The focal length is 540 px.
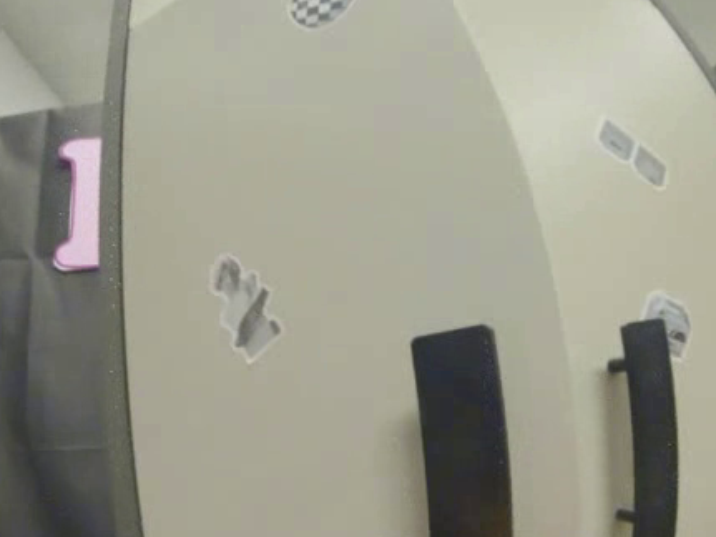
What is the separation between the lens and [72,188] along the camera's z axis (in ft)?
3.05

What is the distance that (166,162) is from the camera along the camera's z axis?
335 millimetres

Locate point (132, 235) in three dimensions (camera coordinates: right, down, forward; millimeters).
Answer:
(-148, -27, 329)

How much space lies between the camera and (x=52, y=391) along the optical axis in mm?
732

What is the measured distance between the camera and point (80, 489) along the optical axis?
674mm

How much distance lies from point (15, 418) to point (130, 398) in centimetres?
60.3

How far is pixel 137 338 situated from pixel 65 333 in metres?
0.60

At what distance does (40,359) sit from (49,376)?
38mm

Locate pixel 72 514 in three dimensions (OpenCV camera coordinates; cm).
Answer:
(-42.9, 43.6, 65.5)

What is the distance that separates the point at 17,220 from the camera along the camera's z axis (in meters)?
0.87

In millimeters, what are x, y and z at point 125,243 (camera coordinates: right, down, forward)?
(-153, -21, 329)

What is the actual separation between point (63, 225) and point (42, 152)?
23.3cm

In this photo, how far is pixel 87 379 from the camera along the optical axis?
29.66 inches

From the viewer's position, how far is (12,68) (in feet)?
6.58

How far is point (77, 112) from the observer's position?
3.376 feet

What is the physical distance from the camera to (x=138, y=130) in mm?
355
